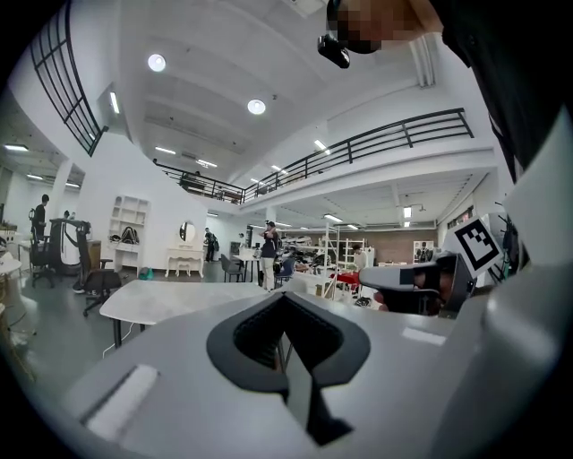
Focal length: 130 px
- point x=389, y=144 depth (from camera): 227.2 cm.
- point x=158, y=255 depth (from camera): 285.7 cm.
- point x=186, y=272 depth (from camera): 347.3 cm.
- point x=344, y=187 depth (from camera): 271.6 cm.
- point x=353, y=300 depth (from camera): 325.2 cm.
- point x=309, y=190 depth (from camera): 339.2 cm.
